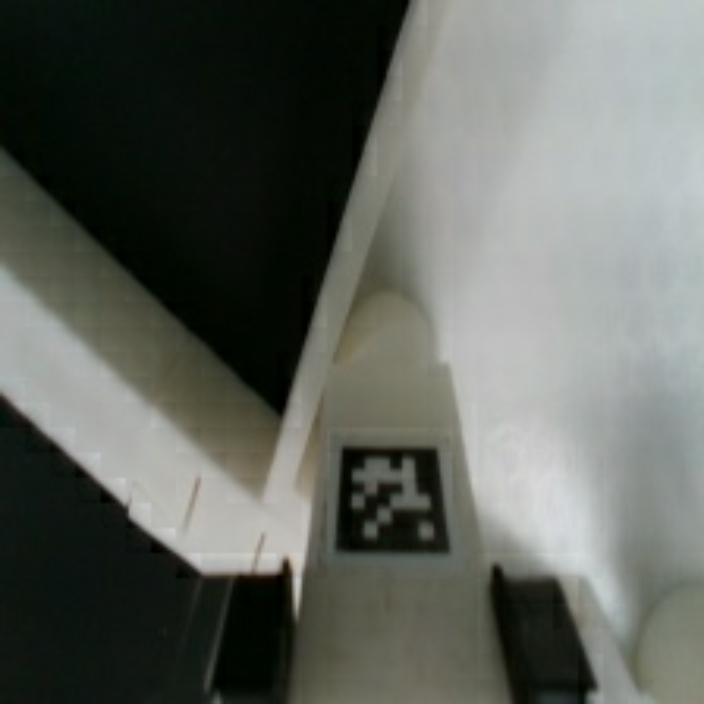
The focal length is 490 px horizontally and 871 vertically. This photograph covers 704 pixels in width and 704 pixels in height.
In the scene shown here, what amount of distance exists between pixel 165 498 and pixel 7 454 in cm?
7.6

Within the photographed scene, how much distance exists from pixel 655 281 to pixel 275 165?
0.360 feet

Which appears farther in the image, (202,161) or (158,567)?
(158,567)

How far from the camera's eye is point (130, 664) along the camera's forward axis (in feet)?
0.616

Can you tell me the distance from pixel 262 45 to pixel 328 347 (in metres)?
0.052

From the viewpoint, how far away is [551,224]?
0.457ft

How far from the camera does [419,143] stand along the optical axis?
0.449ft

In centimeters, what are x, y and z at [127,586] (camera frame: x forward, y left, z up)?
(18.0, 8.3, -4.9)

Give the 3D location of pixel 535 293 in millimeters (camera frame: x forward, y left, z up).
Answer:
(144, -52, 9)

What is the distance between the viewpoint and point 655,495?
0.506 feet

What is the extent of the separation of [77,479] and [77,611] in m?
0.033

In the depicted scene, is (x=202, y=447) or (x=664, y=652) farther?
(x=664, y=652)

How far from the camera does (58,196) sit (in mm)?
152

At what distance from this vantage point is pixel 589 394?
0.149 meters

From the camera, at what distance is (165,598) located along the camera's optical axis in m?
0.180

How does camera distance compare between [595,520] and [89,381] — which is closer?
[89,381]

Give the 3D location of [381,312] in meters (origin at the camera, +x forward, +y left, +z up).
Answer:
(0.143, -0.007, 0.005)

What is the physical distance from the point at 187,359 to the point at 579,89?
0.389 ft

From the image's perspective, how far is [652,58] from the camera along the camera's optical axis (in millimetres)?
129

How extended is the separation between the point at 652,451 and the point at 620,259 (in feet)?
0.122

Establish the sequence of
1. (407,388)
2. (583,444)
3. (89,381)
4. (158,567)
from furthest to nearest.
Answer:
1. (158,567)
2. (583,444)
3. (89,381)
4. (407,388)

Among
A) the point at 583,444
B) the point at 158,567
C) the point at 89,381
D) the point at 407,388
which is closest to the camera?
the point at 407,388

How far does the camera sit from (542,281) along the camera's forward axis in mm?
143
